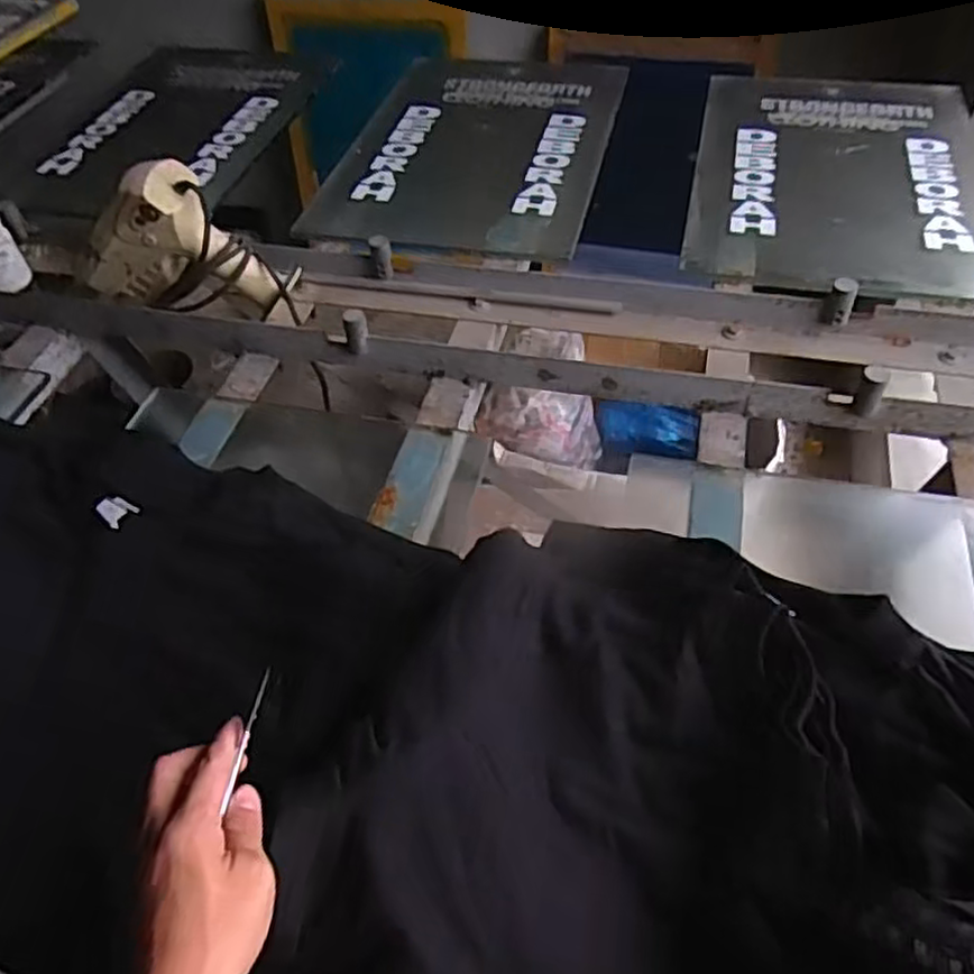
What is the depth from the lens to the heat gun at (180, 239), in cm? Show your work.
Opposite edges: (86, 263), (310, 308)
Real span across the line of sight ≈ 29.1 cm
Span in pixels = √((310 - 86)² + (308 - 263)²) = 228 px
Focal length ≈ 780 px
Distance from the camera = focal length · real span / span in pixels = 780 · 29.1 / 228 = 99.6 cm
